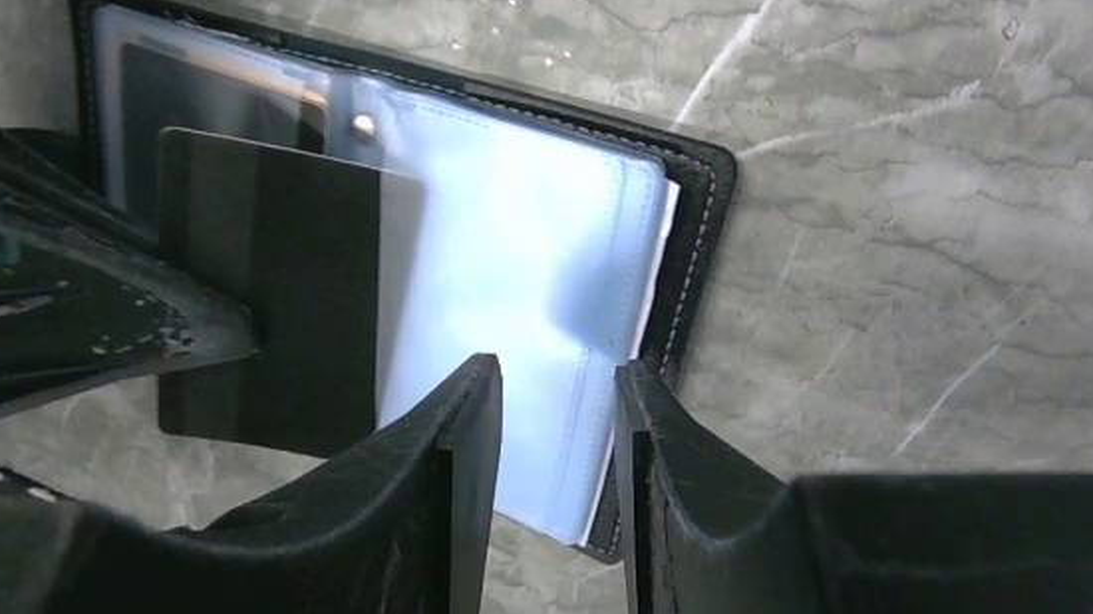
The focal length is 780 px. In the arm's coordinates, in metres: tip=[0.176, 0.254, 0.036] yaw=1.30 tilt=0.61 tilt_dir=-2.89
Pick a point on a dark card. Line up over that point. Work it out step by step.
Dark card: pixel (275, 225)
Where the gripper would land: (602, 327)
Offset right in the image ≈ -0.073 m
Offset up in the image ≈ 0.018 m
Image right, in the arm's axes = (cos(yaw), sin(yaw)) = (cos(1.30), sin(1.30)) = (0.267, 0.964)
Image up, in the arm's axes = (-sin(yaw), cos(yaw)) = (-0.964, 0.267)
Move = offset right × image right + offset up × image up = -0.073 × (0.267, 0.964) + 0.018 × (-0.964, 0.267) = (-0.037, -0.066) m
Goal = tip + move = (0.176, 0.254) + (-0.037, -0.066) = (0.139, 0.188) m
Length of the move = √((-0.037)² + (-0.066)²) = 0.076 m
Lined up already (within 0.02 m)? 0.076 ≥ 0.02, so no
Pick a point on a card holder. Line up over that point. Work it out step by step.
Card holder: pixel (340, 76)
Where the gripper would land: (602, 327)
Offset right in the image ≈ -0.060 m
Offset up in the image ≈ 0.050 m
Image right, in the arm's axes = (cos(yaw), sin(yaw)) = (cos(1.30), sin(1.30)) = (0.267, 0.964)
Image up, in the arm's axes = (-sin(yaw), cos(yaw)) = (-0.964, 0.267)
Move = offset right × image right + offset up × image up = -0.060 × (0.267, 0.964) + 0.050 × (-0.964, 0.267) = (-0.064, -0.044) m
Goal = tip + move = (0.176, 0.254) + (-0.064, -0.044) = (0.112, 0.210) m
Length of the move = √((-0.064)² + (-0.044)²) = 0.078 m
Lined up already (within 0.02 m)? 0.078 ≥ 0.02, so no
